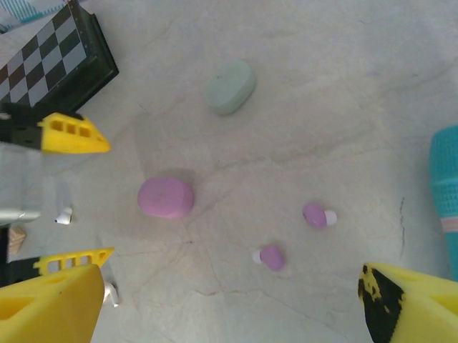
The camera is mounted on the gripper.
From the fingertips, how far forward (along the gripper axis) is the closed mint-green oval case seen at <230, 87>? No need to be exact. 0.23 meters
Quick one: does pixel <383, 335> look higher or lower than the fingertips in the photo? Lower
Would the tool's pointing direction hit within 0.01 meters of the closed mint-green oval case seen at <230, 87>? No
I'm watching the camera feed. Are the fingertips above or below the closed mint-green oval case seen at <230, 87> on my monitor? Below
